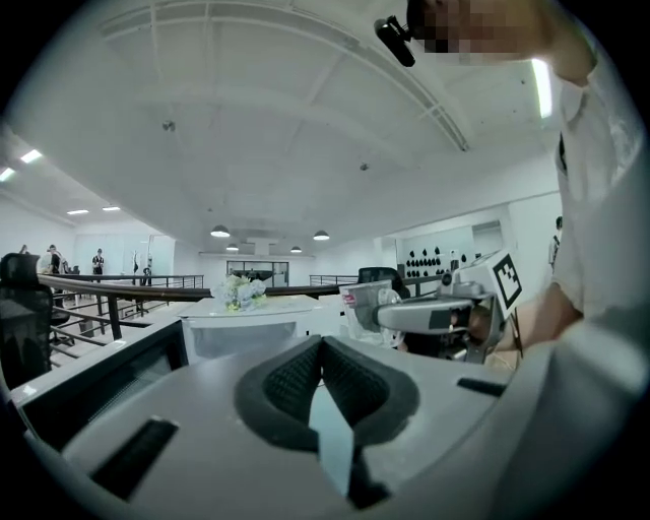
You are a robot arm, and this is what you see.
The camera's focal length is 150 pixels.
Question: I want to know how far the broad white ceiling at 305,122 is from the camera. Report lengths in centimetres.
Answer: 205.9 centimetres

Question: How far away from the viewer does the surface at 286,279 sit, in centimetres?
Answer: 663.4 centimetres

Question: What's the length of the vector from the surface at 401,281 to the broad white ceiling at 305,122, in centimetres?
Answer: 281.8 centimetres

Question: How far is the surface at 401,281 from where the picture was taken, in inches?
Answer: 40.5 inches

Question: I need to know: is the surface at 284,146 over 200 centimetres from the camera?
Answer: yes

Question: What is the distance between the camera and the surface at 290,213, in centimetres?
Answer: 524.0 centimetres

